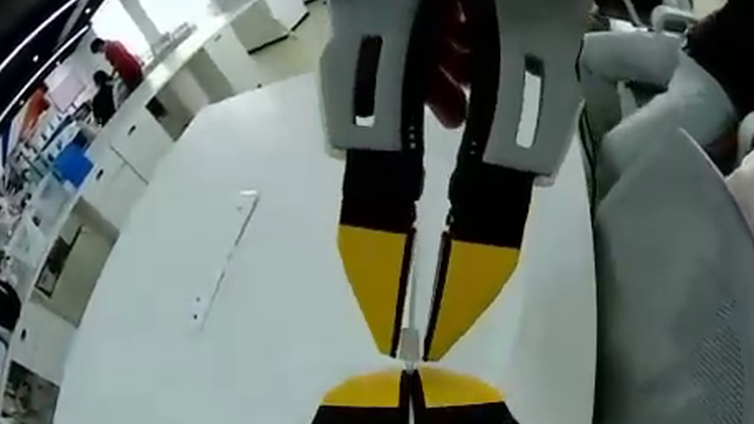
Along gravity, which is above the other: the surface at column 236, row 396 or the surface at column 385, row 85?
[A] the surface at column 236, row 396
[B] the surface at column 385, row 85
B
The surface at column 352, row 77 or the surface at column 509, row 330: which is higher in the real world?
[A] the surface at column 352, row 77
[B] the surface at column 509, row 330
A
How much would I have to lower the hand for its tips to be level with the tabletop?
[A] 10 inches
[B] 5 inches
A
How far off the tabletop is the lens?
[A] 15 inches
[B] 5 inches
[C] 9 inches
A
